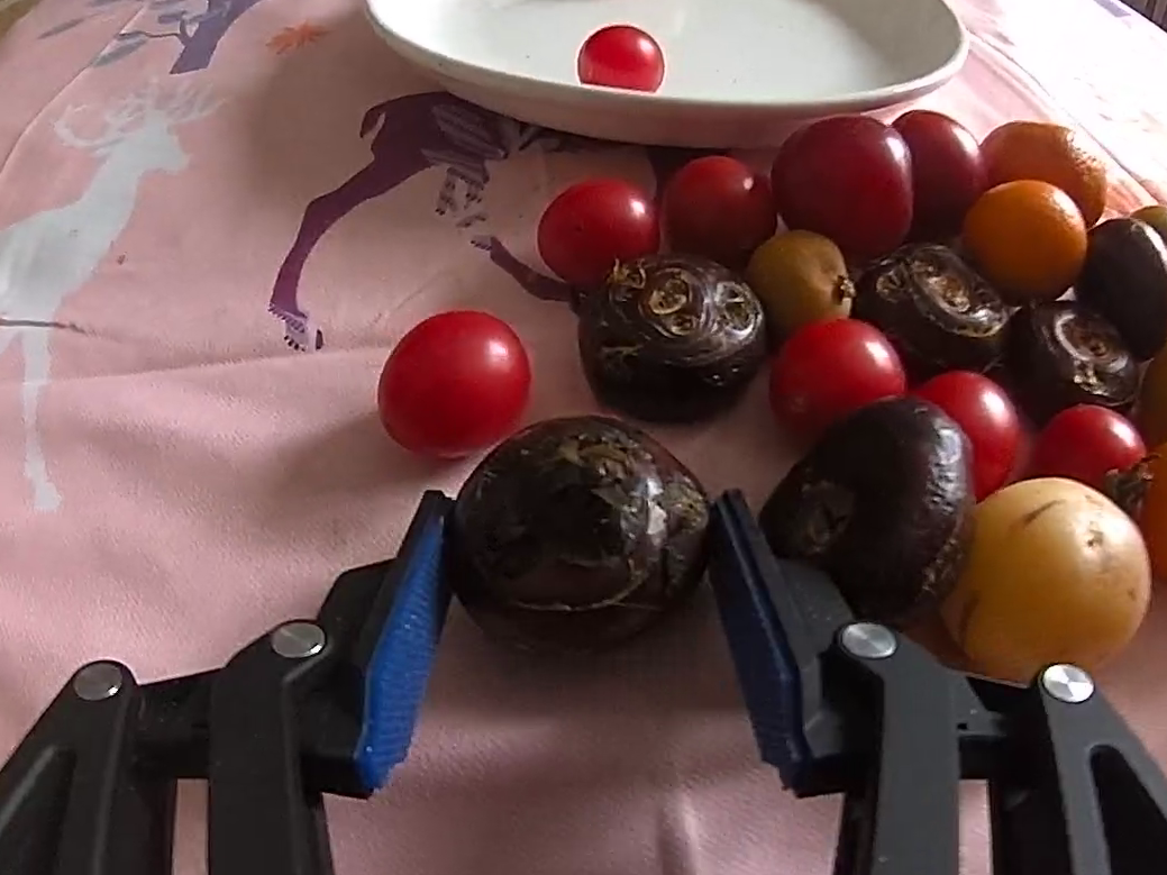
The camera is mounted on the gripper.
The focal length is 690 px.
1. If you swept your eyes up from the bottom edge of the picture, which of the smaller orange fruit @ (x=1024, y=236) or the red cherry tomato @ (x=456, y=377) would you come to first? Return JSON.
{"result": "the red cherry tomato"}
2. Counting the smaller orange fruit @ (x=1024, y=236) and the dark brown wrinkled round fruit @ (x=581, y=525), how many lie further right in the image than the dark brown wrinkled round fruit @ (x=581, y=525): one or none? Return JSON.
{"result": "one"}
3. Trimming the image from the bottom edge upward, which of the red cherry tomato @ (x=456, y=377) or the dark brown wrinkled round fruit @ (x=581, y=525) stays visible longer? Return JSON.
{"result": "the red cherry tomato"}
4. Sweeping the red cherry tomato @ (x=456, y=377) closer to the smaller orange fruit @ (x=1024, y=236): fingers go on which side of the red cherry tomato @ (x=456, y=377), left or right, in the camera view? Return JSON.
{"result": "left"}
